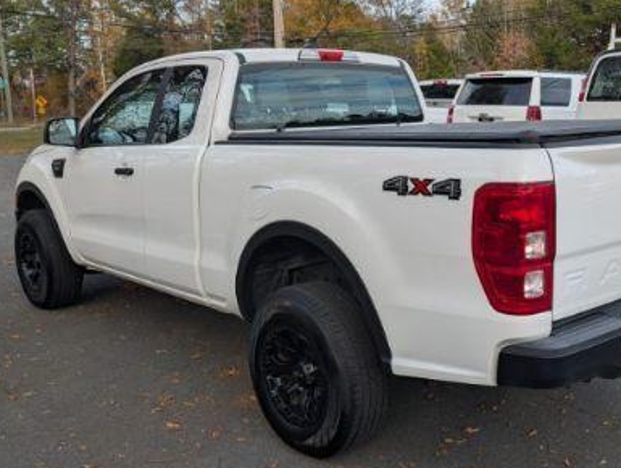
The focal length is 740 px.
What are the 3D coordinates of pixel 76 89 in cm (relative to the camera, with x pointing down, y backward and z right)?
(-530, -2829, -854)

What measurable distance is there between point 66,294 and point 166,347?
128 cm

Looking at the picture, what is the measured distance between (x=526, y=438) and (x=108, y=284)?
4.27 meters

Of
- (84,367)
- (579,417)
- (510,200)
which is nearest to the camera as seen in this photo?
(510,200)

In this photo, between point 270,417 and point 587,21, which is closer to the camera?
point 270,417

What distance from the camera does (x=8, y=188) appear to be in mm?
14711

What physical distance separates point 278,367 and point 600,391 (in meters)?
1.82

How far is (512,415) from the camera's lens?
370 centimetres

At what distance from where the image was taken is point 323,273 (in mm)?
3558

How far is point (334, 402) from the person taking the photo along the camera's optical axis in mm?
3117

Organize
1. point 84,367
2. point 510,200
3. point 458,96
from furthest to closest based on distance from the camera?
point 458,96 > point 84,367 > point 510,200

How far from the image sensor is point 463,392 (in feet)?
13.1

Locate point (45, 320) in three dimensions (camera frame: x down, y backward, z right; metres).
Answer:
(0.65, -5.73, -1.96)

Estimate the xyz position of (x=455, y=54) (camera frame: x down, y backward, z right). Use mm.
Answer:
(-9861, -40264, 7968)

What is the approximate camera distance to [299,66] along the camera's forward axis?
4375 millimetres

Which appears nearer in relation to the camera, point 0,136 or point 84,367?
point 84,367

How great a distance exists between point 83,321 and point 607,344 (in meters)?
4.08

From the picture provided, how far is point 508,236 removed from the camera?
8.11 ft

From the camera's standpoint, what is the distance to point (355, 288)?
304 centimetres

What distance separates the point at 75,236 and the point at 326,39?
3385 centimetres

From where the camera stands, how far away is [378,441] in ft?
11.5

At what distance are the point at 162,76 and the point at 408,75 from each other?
159 centimetres

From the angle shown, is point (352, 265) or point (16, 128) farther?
point (16, 128)
